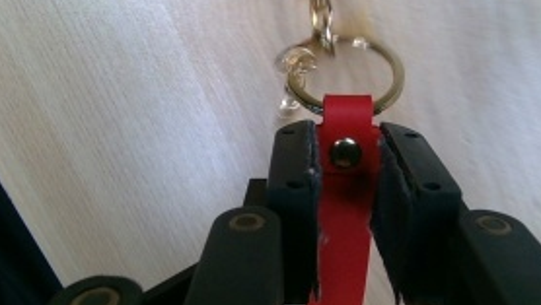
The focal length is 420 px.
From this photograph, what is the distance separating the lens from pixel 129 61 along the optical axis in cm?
16.3

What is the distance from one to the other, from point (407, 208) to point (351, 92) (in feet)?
0.282

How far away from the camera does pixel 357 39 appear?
0.150m

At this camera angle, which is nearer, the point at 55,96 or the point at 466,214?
the point at 466,214

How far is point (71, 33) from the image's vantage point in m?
0.163

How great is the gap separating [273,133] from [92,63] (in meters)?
0.073

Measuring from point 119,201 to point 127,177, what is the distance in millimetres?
11

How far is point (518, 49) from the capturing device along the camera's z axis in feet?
0.471

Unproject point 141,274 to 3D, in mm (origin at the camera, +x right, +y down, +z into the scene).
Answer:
(-54, 52, 187)

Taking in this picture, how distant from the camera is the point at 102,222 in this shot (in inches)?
7.18

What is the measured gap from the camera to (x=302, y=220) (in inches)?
3.05

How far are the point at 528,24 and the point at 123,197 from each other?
0.168m

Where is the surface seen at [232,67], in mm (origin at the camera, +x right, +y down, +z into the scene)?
(-14, -32, 158)

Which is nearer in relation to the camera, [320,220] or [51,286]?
[320,220]

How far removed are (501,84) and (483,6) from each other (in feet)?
0.095

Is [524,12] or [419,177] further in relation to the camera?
[524,12]

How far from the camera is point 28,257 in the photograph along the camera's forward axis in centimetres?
20.8

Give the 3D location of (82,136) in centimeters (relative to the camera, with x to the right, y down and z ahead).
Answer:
(-7.3, -0.6, 17.4)

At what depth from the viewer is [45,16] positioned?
16.3cm

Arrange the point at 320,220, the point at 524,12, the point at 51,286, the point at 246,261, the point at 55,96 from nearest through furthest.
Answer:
the point at 246,261 < the point at 320,220 < the point at 524,12 < the point at 55,96 < the point at 51,286

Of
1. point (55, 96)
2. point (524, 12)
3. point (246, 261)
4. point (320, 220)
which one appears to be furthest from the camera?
point (55, 96)

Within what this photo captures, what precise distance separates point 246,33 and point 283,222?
95 mm

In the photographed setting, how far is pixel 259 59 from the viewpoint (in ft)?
0.512
